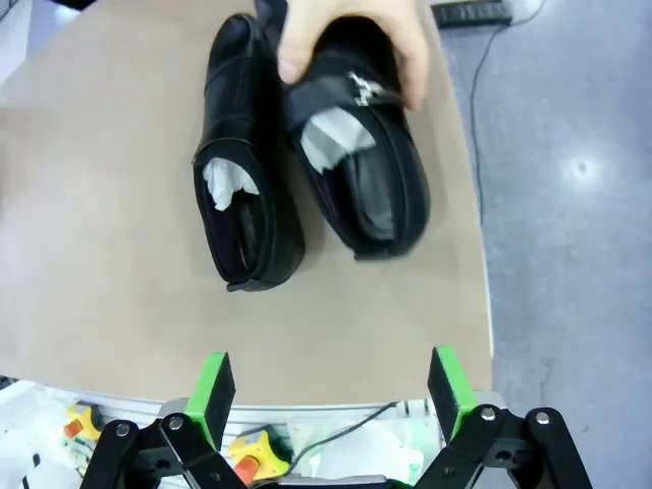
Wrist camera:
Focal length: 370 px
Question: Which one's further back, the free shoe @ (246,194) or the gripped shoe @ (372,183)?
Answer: the free shoe

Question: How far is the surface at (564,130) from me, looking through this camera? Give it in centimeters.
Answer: 105.0 centimeters

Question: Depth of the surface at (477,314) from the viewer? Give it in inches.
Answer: 13.4 inches

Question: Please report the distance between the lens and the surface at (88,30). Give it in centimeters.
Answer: 38.5 centimeters

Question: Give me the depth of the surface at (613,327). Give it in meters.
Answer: 1.102 meters

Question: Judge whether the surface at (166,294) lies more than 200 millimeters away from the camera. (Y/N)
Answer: Y

